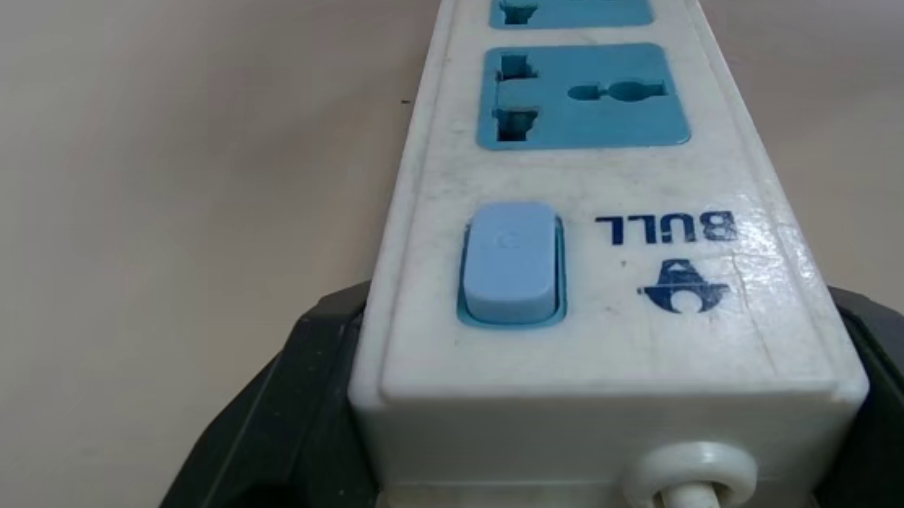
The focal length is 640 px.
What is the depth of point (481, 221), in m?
0.08
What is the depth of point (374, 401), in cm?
6.8
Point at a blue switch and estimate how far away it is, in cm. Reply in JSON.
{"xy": [512, 262], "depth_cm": 7.5}
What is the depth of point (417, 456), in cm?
7.4
